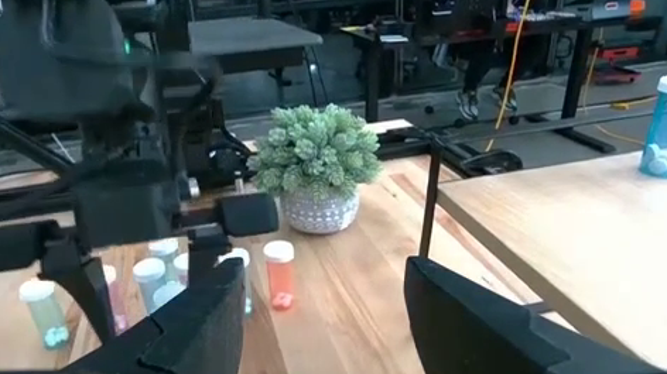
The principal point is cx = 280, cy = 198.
Q: How is the plant positioned relative to the camera? Give its x, y, z in cm, where the axes are x right, y up, z backward.
A: [2.8, 3.9, -47.9]
